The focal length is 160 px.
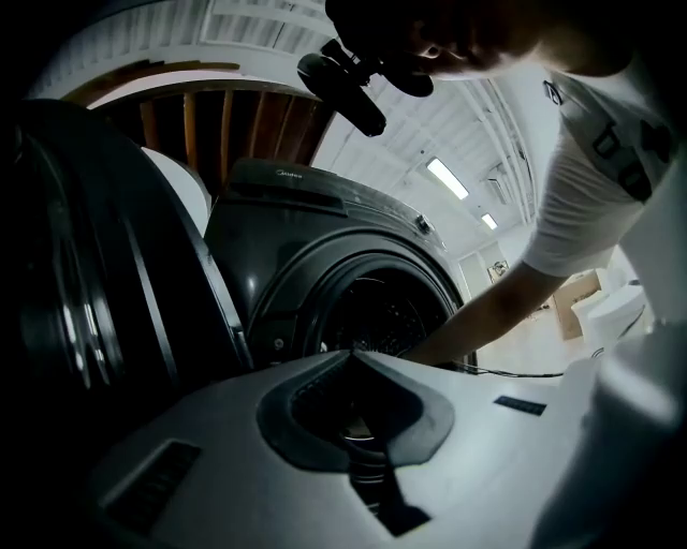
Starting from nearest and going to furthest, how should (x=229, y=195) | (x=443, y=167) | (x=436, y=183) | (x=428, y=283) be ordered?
(x=229, y=195) < (x=428, y=283) < (x=443, y=167) < (x=436, y=183)

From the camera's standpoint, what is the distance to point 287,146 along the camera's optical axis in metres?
1.44

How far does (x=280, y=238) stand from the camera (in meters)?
0.20

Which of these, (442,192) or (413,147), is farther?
(442,192)

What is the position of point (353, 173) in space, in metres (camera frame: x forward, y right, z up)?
(2.150, 0.096, 1.447)

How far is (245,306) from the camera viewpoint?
14.9 cm

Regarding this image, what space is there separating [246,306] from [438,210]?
146.98 inches

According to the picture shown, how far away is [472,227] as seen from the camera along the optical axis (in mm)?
3723

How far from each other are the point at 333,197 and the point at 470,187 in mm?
3607

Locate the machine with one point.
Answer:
(354,291)

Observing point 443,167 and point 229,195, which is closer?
point 229,195

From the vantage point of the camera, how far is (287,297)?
6.91 inches

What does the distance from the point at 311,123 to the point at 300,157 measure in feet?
1.49

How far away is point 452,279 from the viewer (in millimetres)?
381

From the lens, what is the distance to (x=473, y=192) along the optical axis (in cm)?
260.0

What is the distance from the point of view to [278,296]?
17.1 centimetres

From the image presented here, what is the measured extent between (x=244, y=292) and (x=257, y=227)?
0.09 metres

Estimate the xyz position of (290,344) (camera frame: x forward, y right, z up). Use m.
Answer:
(0.162, -0.062, -0.080)
